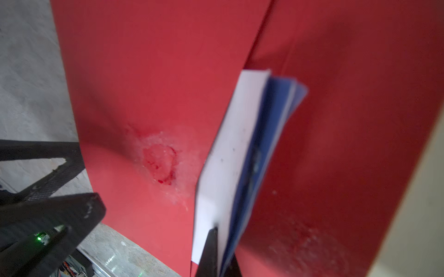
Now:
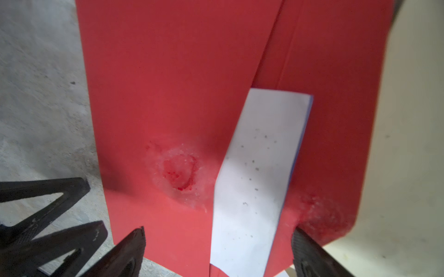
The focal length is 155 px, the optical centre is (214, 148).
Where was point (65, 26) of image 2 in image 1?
out of view
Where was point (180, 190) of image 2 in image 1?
moved
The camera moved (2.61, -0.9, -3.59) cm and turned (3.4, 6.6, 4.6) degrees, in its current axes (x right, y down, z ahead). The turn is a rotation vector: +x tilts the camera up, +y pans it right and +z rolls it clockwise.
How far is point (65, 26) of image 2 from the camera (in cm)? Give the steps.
In image 1: out of view, so can't triangulate
Depth by eye ≈ 8.9 cm
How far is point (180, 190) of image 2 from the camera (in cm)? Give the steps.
In image 1: it moved, so can't triangulate
Depth by eye ≈ 10.8 cm
